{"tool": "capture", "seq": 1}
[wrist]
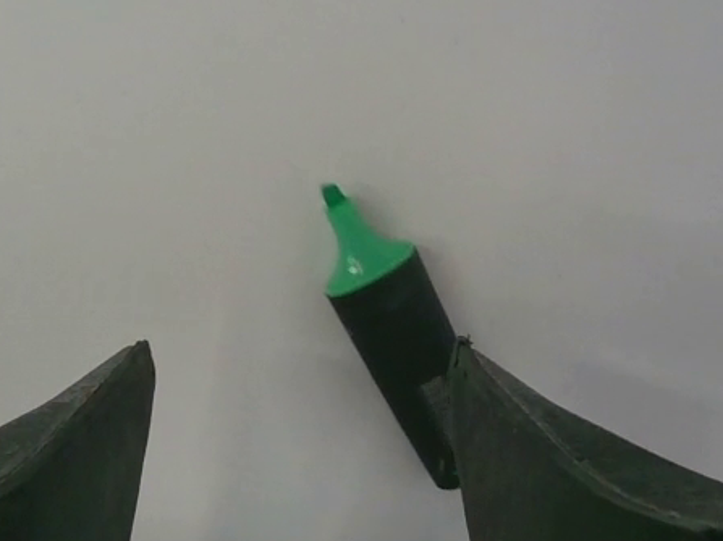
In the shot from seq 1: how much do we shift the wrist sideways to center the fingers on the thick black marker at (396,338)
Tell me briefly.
About 2.6 centimeters to the right, I think.
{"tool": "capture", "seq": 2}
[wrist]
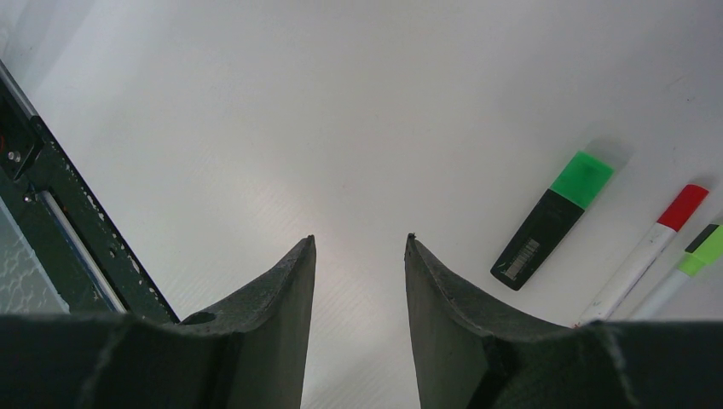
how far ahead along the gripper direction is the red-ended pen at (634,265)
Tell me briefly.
3.8 centimeters.
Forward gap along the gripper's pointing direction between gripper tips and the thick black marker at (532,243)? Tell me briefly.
Estimated 5.8 centimeters.
